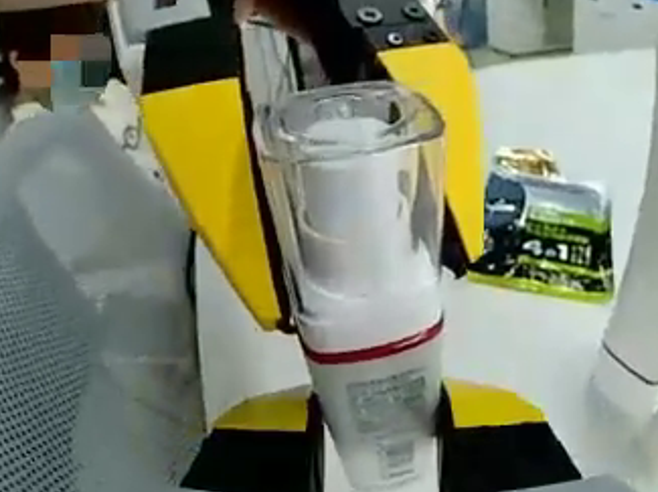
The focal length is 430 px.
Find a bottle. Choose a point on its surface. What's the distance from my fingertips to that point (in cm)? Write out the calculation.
Where the fingertips would meet: pixel (416, 375), depth ≈ 12.8 cm
Bottle: pixel (353, 152), depth ≈ 5.9 cm
Ahead = object depth - fingertip depth = 5.9 - 12.8 = -6.9 cm
Right of the fingertips ≈ -1.5 cm
Down from the fingertips ≈ -6.2 cm
Distance = √(ahead² + right² + down²) = √((-6.9)² + (-1.5)² + (-6.2)²) = 9.4 cm
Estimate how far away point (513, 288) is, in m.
0.278
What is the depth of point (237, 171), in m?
0.076
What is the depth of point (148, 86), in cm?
7.9
